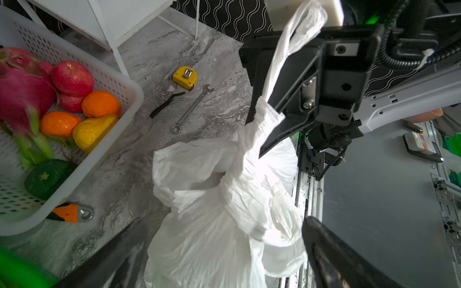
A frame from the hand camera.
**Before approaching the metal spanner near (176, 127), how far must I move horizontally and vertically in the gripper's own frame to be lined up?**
4.8 inches to the left; 3.2 inches down

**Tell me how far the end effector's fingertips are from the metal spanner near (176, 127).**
13.6 inches

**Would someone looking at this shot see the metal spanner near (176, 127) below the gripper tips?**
no

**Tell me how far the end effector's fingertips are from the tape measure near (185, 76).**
16.6 inches

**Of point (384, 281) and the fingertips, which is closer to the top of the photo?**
the fingertips

